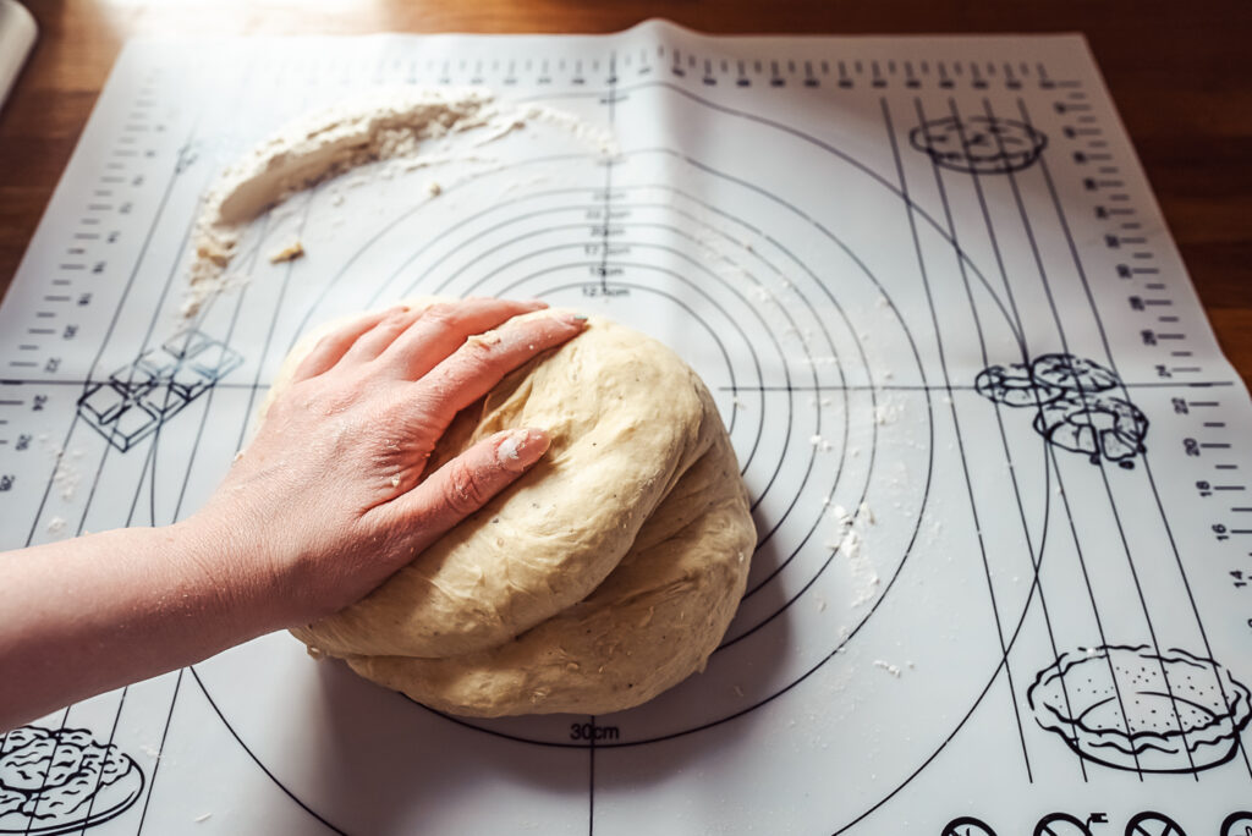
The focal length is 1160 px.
> Find the distance between the kneaded dough and the camera.
44.8 centimetres.
> camera to the spot at pixel (256,710) distance pls
50.6 centimetres.
> Find the depth of the spot at pixel (1010,575).
53.7 centimetres.
